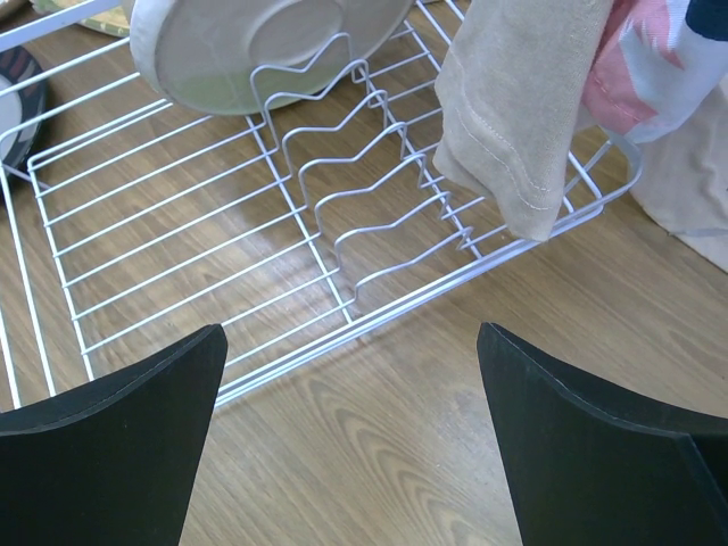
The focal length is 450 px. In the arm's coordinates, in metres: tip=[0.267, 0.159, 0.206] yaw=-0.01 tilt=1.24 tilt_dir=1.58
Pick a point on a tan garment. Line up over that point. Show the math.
Tan garment: pixel (524, 102)
Going straight down, the gripper lands at: (374, 395)
Offset right in the image ≈ 0.058 m
Offset up in the image ≈ 0.068 m
Image right, in the arm's axes = (cos(yaw), sin(yaw)) = (cos(-0.01), sin(-0.01)) = (1.000, -0.010)
Image up, in the arm's axes = (-sin(yaw), cos(yaw)) = (0.010, 1.000)
Move = offset right × image right + offset up × image up = 0.058 × (1.000, -0.010) + 0.068 × (0.010, 1.000) = (0.059, 0.067) m
New position = tip + move = (0.267, 0.159) + (0.059, 0.067) = (0.326, 0.226) m
Distance to move = √(0.059² + 0.067²) = 0.089 m
Lined up before moving (within 0.02 m)? 0.089 ≥ 0.02, so no
